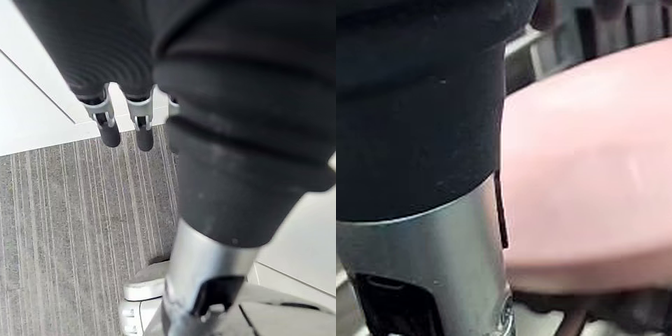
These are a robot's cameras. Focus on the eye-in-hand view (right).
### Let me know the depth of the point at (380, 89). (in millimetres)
51

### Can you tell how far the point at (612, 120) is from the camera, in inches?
10.4

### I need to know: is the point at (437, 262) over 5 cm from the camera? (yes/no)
yes

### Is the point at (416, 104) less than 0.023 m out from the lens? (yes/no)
no

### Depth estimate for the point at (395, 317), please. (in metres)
0.068

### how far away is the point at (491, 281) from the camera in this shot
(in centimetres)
7.2

